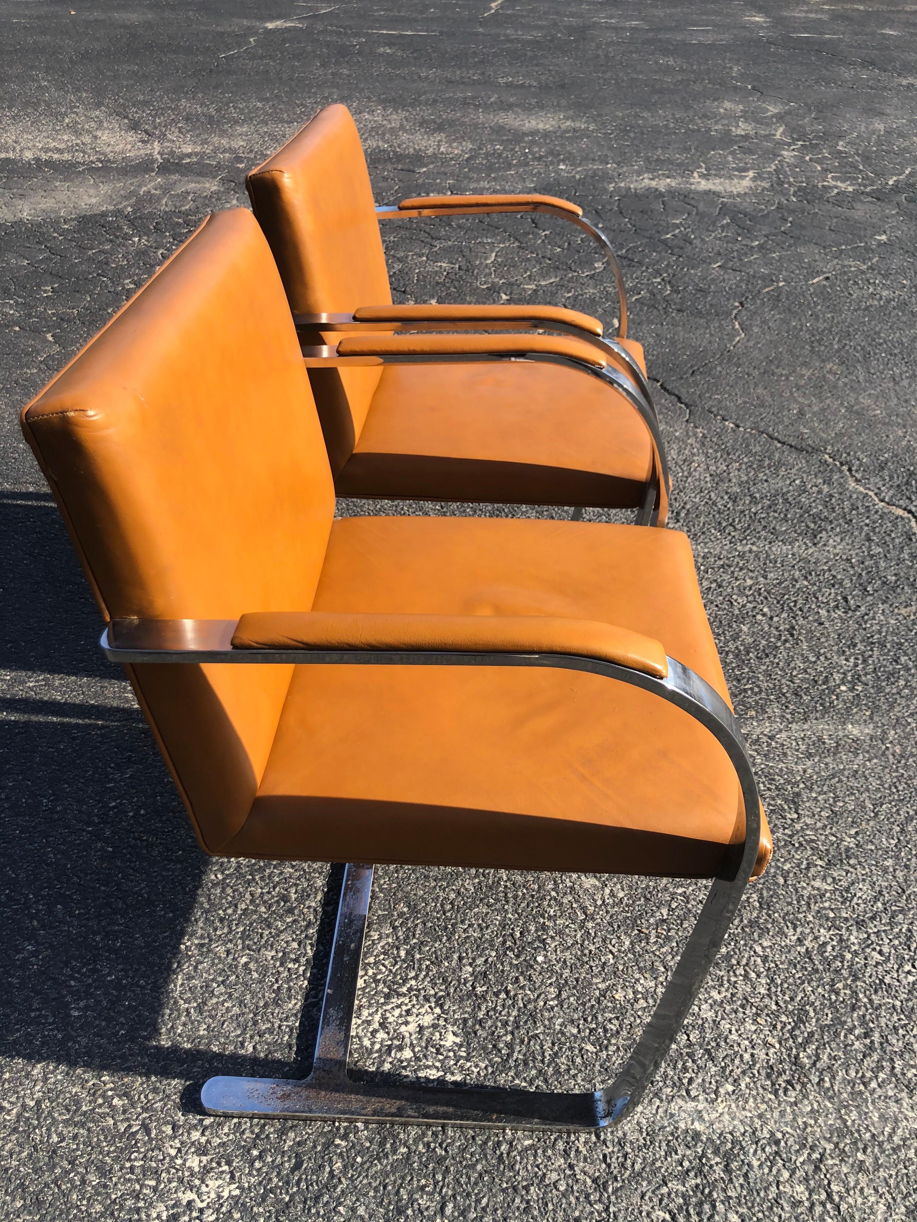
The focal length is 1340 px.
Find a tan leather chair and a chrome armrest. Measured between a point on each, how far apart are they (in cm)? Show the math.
Tan leather chair: at (382, 664), depth ≈ 114.4 cm
Chrome armrest: at (222, 649), depth ≈ 104.0 cm
Gap across the image ≈ 11.9 cm
Depth gap = 114.4 - 104.0 = 10.4 cm
Total distance = √(gap across the image² + depth gap²) = √(11.9² + 10.4²) = 15.8 cm
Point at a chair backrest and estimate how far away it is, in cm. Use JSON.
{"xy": [198, 493], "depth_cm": 109.4}
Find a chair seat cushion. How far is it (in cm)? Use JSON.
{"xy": [503, 719], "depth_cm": 122.9}
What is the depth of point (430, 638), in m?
1.032
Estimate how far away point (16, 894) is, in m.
1.525
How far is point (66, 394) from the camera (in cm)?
98.5
